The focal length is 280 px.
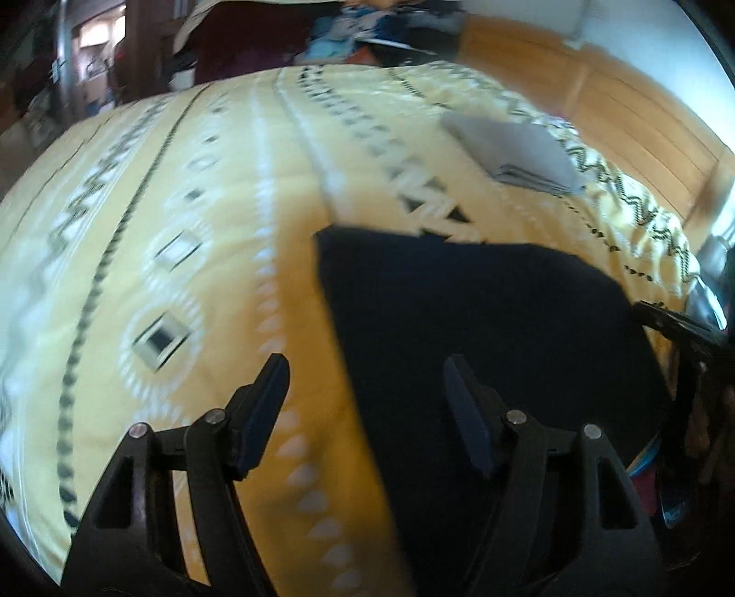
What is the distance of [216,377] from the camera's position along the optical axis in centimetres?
15.6

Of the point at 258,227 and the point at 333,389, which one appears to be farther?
the point at 258,227

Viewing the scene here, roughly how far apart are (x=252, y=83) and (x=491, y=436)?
44.28 inches

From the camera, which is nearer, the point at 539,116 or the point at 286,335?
the point at 286,335

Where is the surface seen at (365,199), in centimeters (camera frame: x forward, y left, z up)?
(31.3, -0.3, 11.3)

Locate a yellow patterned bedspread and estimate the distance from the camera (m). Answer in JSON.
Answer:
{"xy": [207, 221], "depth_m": 0.257}

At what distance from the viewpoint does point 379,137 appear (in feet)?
1.468

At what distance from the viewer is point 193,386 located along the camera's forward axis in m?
0.149

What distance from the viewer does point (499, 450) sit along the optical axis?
0.206 feet

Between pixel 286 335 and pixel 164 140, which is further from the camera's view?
pixel 164 140

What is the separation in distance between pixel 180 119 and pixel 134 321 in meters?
0.606

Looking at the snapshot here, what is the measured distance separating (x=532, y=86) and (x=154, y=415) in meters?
1.607

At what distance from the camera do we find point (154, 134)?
418 millimetres

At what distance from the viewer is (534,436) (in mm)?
61

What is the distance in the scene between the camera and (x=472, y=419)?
0.258ft

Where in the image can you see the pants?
(483, 331)

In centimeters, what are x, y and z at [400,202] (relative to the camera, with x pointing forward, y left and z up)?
(32.0, -4.4, 11.1)

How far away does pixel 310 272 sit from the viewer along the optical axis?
227 millimetres

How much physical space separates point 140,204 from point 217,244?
16.8cm
